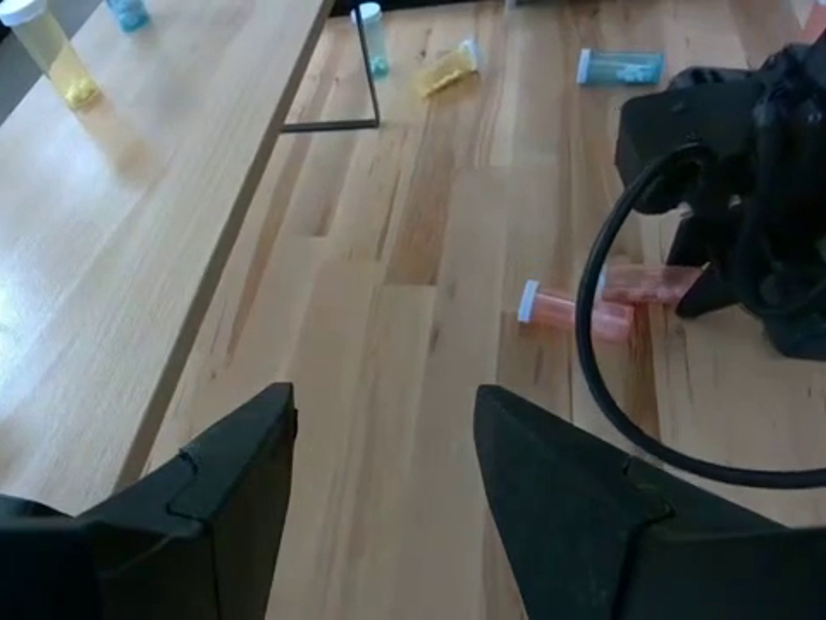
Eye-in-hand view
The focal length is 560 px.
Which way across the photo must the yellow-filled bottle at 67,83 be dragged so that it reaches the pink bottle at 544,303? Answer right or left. right
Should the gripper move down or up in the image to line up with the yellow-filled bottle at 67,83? up
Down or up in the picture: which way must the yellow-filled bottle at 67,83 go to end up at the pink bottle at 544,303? down
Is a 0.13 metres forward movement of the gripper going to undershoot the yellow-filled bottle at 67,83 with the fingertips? Yes
